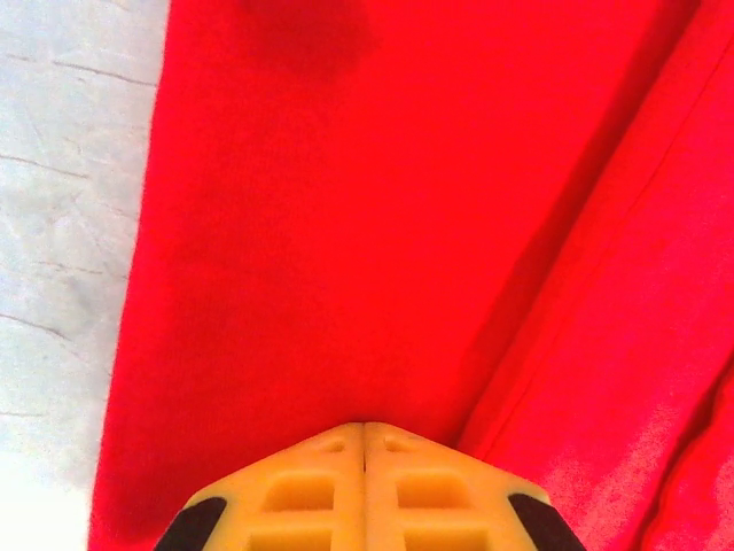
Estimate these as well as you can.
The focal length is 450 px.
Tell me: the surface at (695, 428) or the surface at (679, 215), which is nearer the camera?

Checking the surface at (695, 428) against the surface at (679, 215), the one with less depth is the surface at (679, 215).

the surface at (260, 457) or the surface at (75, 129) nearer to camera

Looking at the surface at (260, 457) and the surface at (75, 129), the camera sits closer to the surface at (75, 129).

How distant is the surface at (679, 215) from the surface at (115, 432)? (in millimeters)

The distance separating the surface at (115, 432) and the surface at (679, 215) is roughly 108 millimeters.

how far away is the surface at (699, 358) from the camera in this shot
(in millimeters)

The depth of the surface at (699, 358) is 97 millimeters.

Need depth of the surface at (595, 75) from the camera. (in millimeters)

In this image, the depth of the surface at (595, 75) is roughly 74 millimeters.

